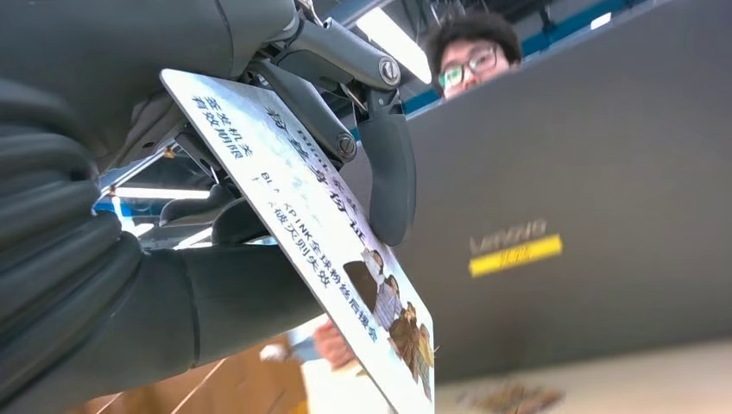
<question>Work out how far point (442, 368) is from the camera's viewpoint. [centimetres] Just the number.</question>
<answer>34.9</answer>
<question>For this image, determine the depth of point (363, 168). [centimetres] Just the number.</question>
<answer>32.0</answer>
